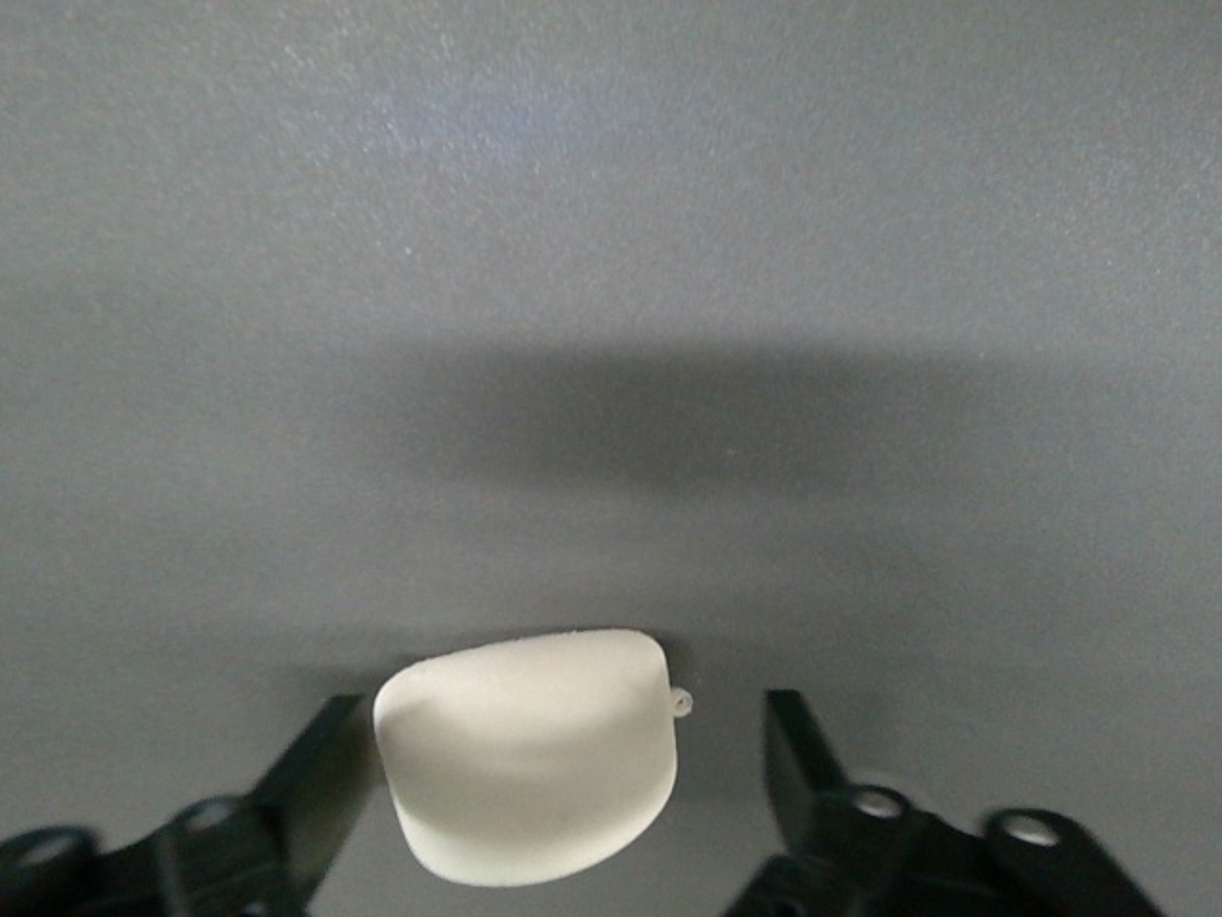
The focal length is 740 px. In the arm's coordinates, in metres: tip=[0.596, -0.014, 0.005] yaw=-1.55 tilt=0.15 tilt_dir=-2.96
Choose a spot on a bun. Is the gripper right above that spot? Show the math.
Bun: pixel (529, 759)
Spot straight below the gripper: (570, 746)
Error right in the image ≈ -0.007 m
Error up in the image ≈ 0.010 m
Image right, in the arm's axes = (cos(yaw), sin(yaw)) = (cos(-1.55), sin(-1.55)) = (0.021, -1.000)
Image up, in the arm's axes = (-sin(yaw), cos(yaw)) = (1.000, 0.021)
Move = error right × image right + error up × image up = -0.007 × (0.021, -1.000) + 0.010 × (1.000, 0.021) = (0.010, 0.007) m
New position = tip + move = (0.596, -0.014) + (0.010, 0.007) = (0.606, -0.007) m
Length of the move = √(0.010² + 0.007²) = 0.012 m
Lined up (within 0.02 m)? 0.012 < 0.02, so yes
